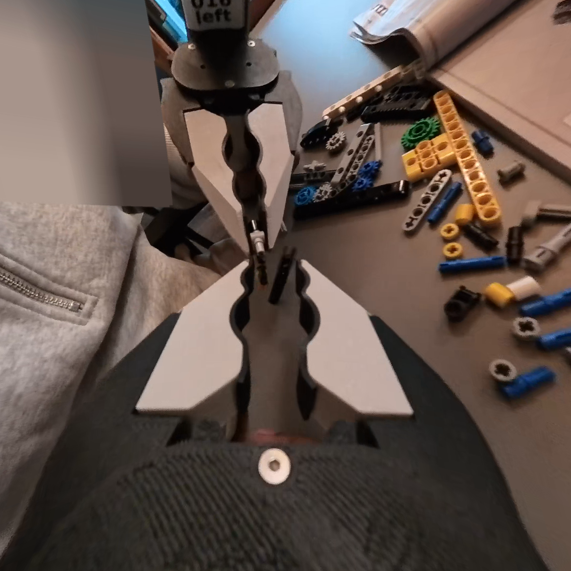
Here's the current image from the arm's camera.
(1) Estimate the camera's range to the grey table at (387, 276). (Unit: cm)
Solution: Around 14.9 cm.
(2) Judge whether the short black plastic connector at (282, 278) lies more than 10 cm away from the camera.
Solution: Yes.
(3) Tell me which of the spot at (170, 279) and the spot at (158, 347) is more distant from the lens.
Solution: The spot at (170, 279).
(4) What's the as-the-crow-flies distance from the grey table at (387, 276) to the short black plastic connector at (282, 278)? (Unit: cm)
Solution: Around 6.4 cm.
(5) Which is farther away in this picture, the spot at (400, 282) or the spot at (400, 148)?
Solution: The spot at (400, 148).
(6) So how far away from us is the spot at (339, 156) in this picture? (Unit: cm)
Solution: Around 21.7 cm.
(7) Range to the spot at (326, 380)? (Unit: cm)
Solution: Around 7.1 cm.
